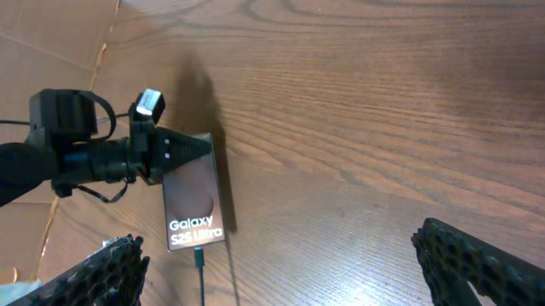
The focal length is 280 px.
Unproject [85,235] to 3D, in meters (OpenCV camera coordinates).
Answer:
(-0.418, 0.189, 0.621)

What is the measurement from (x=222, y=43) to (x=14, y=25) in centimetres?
53.2

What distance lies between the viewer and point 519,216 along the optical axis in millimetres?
229

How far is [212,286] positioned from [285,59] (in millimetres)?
343

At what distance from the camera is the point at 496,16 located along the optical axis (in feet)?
0.875

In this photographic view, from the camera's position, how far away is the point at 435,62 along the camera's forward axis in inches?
11.37

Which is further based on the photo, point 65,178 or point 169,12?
point 169,12

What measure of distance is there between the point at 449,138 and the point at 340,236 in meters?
0.150

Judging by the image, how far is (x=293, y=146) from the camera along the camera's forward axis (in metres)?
0.364

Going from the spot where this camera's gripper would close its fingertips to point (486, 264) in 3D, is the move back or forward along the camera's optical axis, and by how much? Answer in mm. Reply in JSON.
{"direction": "back", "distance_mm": 29}

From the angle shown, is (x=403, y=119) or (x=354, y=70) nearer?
(x=403, y=119)

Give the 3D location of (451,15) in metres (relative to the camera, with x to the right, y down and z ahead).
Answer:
(0.192, -0.144, 0.289)

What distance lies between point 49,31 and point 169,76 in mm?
392

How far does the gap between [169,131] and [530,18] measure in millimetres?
415

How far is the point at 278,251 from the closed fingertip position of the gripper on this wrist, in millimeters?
267

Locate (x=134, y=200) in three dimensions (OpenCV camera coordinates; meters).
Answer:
(-0.267, 0.096, 0.541)

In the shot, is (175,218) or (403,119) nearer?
(403,119)

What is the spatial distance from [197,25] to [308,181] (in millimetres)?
395

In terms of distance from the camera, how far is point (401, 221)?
0.277 m

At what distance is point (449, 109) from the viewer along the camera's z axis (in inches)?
10.76

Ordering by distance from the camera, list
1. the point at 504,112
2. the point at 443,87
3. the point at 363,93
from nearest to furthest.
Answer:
the point at 504,112 → the point at 443,87 → the point at 363,93

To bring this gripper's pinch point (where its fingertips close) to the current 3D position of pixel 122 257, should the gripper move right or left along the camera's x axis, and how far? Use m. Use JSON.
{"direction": "left", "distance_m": 0.045}

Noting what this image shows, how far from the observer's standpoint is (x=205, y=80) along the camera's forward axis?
1.609 feet

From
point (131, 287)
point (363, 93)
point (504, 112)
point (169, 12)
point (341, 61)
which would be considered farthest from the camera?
point (169, 12)

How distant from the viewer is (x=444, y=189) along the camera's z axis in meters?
0.262

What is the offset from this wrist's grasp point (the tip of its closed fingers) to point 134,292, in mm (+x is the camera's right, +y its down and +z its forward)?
(-45, 12, -4)

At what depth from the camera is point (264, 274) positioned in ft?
1.149
